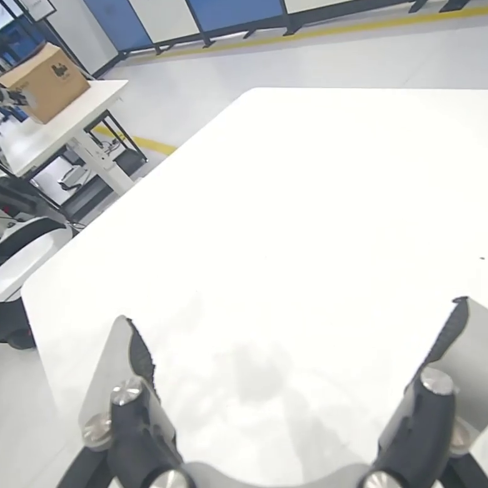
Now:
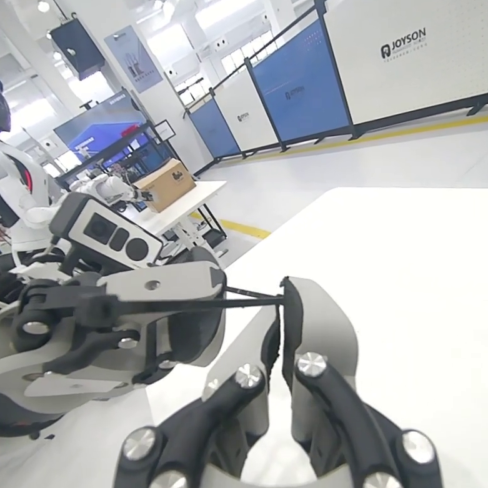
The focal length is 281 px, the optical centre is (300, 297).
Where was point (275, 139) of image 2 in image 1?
[194, 28]
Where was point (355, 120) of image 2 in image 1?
[289, 9]
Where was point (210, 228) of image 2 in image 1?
[124, 148]
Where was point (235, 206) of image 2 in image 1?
[153, 120]
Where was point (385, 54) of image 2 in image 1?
out of view
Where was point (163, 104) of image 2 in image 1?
out of view
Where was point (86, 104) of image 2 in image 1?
out of view
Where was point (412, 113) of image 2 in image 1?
[355, 1]
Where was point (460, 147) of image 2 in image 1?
[404, 51]
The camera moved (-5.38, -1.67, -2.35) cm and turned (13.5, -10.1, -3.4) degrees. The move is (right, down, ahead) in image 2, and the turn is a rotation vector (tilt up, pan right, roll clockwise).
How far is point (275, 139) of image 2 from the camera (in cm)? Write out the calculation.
In image 1: (194, 28)
Lens distortion: small
With the camera's turn undone = (194, 28) rotated by (-13.5, 10.1, 3.4) degrees = (271, 137)
Parallax in x = 271 - 275 = -4 px, too small to triangulate
Depth ≈ 384.2 cm
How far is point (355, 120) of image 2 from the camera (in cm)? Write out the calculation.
In image 1: (289, 9)
Lens distortion: small
With the camera's turn undone = (289, 9) rotated by (-13.5, 10.1, 3.4) degrees = (349, 119)
Parallax in x = 349 - 355 = -6 px, too small to triangulate
Depth ≈ 283.7 cm
